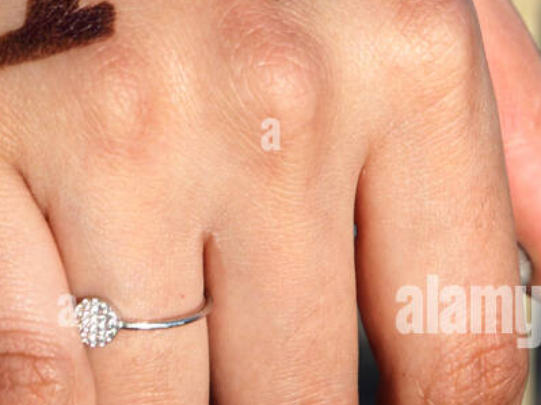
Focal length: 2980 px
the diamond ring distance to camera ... 0.42 m
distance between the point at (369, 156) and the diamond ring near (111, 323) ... 0.05 m
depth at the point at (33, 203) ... 0.42 m
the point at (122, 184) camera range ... 0.42 m
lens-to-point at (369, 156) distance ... 0.43 m
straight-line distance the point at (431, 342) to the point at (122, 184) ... 0.05 m
